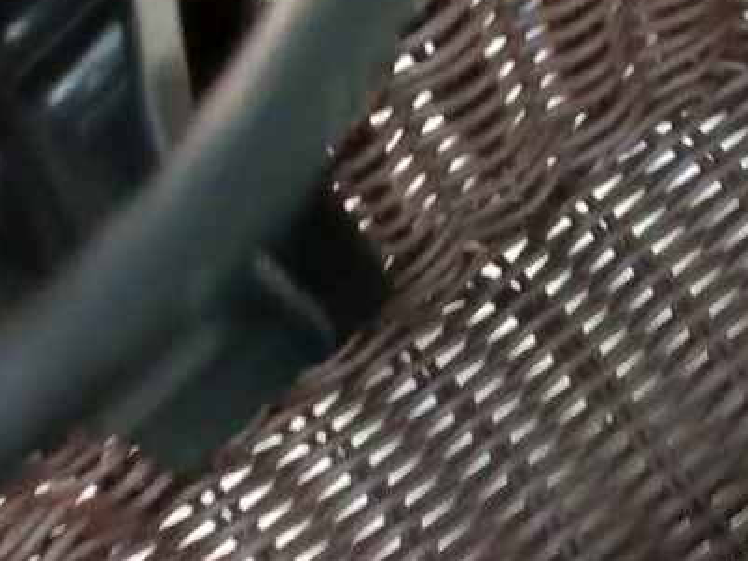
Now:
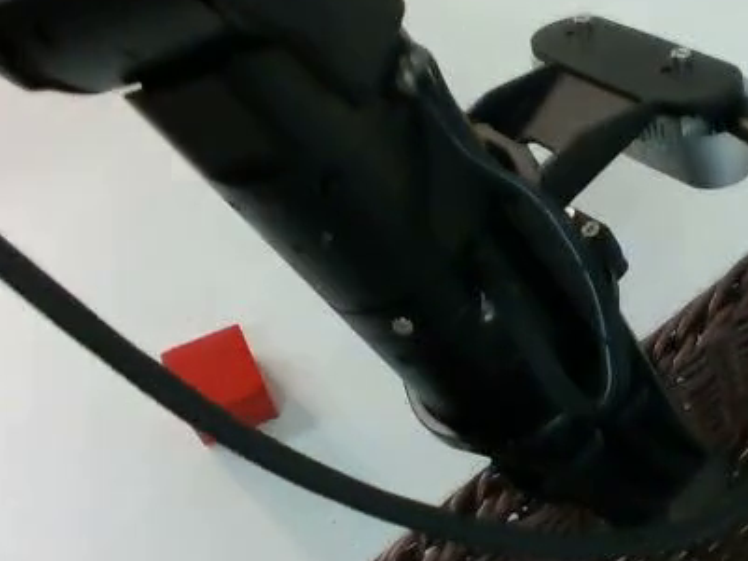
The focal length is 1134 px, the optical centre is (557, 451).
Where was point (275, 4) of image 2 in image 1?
moved
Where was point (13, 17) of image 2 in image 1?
moved
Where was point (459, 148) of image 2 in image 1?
moved
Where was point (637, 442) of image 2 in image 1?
moved
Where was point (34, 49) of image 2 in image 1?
moved
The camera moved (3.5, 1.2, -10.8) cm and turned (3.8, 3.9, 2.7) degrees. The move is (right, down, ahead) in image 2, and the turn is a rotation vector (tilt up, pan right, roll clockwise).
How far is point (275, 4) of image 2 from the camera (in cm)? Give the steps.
Same point in image 1: it moved, so can't triangulate
Estimated depth ≈ 19.6 cm
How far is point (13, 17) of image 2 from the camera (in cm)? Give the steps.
Same point in image 1: it moved, so can't triangulate
Estimated depth ≈ 19.8 cm
